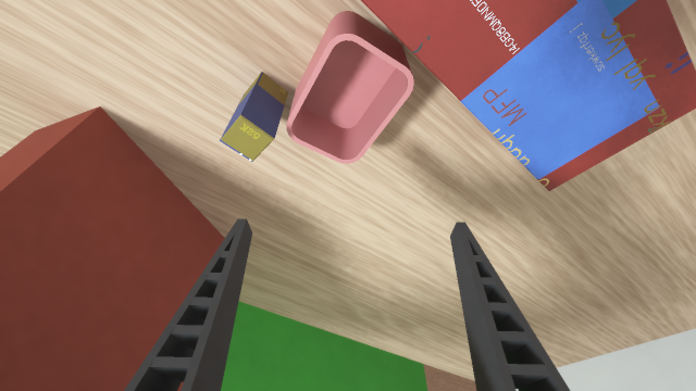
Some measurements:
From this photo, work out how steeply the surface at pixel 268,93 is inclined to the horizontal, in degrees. 90
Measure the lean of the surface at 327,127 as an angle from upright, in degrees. 1
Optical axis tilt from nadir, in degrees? 43
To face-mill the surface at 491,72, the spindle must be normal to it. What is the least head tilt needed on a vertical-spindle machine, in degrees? 0
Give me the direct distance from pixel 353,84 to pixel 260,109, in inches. 2.7
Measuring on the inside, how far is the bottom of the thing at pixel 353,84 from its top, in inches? 1.5
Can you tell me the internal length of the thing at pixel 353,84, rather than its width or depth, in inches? 2.7
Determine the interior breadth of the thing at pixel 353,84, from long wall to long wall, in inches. 1.8
